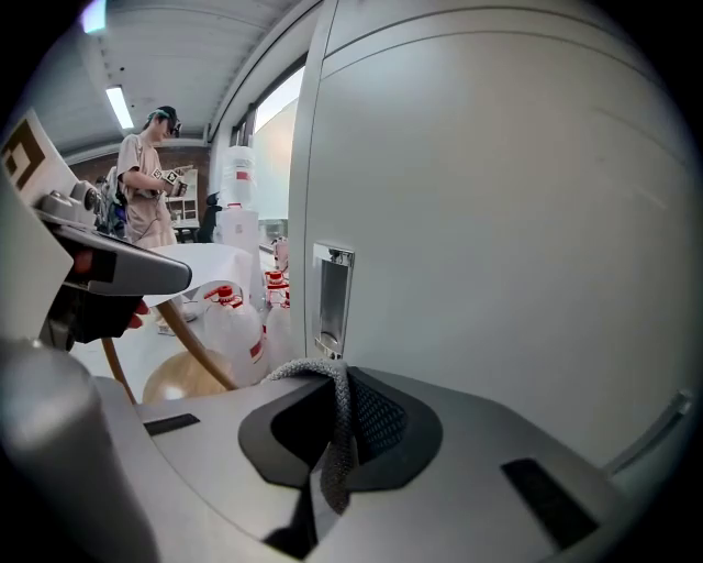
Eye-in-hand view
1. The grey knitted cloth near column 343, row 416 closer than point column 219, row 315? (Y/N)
Y
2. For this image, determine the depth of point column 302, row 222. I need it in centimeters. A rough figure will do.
I'd say 14cm.
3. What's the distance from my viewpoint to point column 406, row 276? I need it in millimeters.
Its depth is about 88mm.
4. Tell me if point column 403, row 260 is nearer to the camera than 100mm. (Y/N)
Y
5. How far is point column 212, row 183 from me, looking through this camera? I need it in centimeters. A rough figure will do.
220cm.
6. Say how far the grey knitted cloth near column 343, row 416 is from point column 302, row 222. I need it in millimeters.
About 146mm apart.
